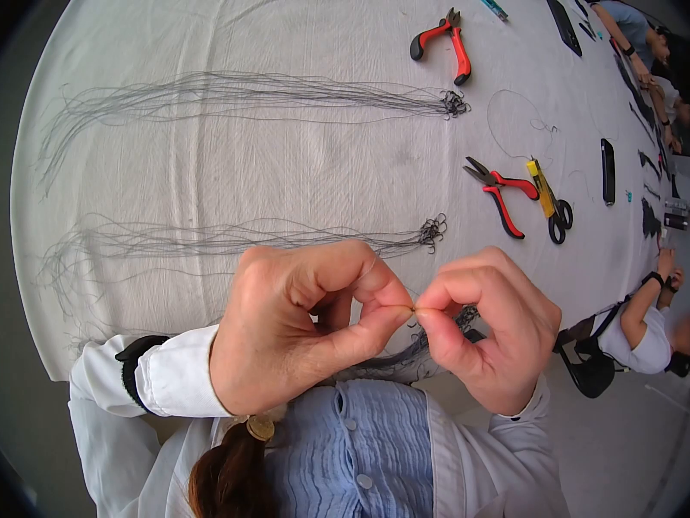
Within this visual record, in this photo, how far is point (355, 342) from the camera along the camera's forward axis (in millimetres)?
111

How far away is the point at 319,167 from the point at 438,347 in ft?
0.542

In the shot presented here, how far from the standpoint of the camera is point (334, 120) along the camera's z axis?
8.06 inches

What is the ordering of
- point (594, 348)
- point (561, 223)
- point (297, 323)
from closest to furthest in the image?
point (297, 323)
point (561, 223)
point (594, 348)

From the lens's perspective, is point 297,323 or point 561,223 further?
point 561,223

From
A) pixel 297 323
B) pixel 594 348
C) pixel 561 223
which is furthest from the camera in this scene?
pixel 594 348

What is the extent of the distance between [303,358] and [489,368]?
0.306ft

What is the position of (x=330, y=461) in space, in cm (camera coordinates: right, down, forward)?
(-1.2, 13.5, 13.9)

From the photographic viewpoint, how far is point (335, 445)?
15.6cm

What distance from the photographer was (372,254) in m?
0.111

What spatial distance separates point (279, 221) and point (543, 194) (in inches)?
12.89

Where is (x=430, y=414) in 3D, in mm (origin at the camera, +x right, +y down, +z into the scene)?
(74, 138, 197)

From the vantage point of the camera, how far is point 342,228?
227mm

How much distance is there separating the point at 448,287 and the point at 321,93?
19.0 centimetres

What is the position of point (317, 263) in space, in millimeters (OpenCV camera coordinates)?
(-10, 2, 101)

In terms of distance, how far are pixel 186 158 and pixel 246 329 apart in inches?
6.68

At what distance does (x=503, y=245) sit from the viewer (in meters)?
0.275

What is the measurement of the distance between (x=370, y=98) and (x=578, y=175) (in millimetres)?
369

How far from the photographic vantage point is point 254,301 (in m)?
0.095

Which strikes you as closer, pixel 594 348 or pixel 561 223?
pixel 561 223

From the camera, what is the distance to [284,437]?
0.532 ft

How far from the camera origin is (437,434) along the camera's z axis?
0.169 meters
